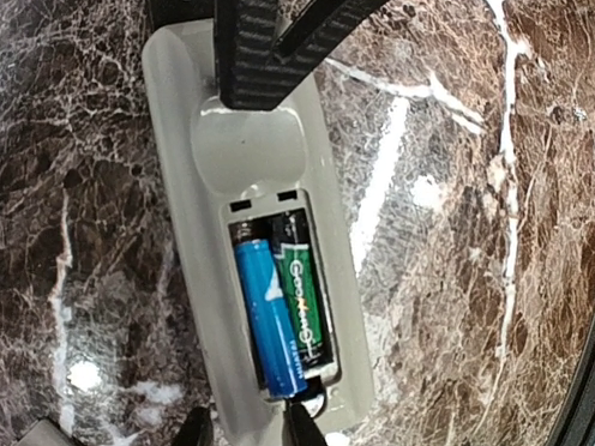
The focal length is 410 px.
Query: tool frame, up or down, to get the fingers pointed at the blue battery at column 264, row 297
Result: Move up.
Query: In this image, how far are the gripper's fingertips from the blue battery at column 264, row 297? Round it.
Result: 3 centimeters from the fingertips.
